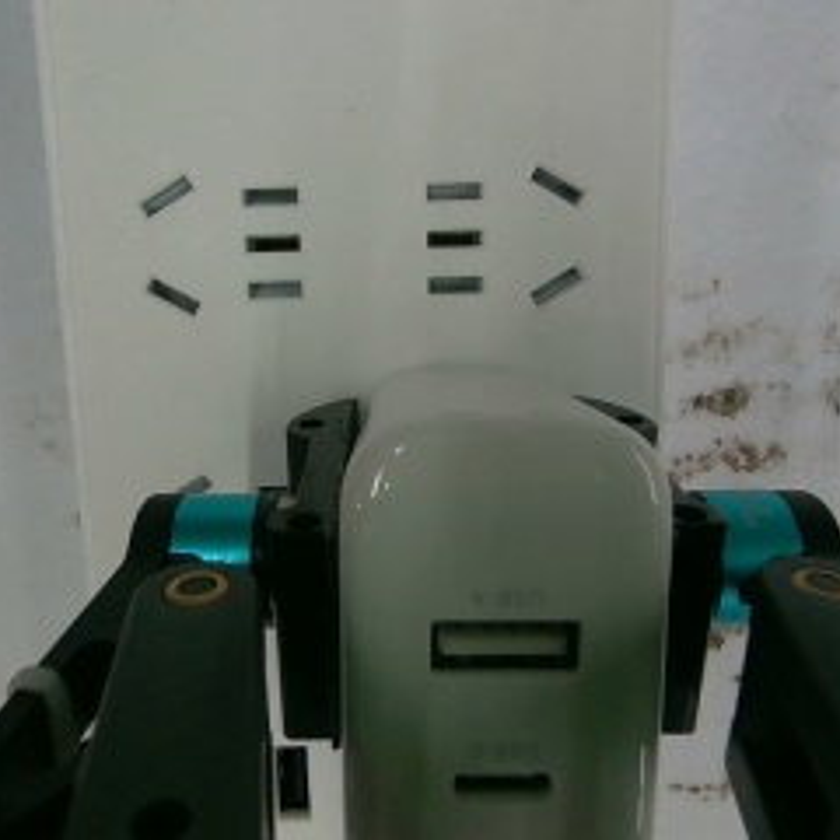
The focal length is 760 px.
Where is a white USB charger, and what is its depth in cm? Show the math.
Position in the image: (505, 614)
Endpoints: (341, 603), (666, 603)
Size in the image = 666 − 341 = 325 px
True size ≈ 3.0 cm
Depth = focal length × true size / size in the image = 760 × 3.0 / 325 = 7.0 cm
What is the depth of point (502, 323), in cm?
10.8
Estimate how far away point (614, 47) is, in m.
0.10
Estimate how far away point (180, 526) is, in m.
0.08
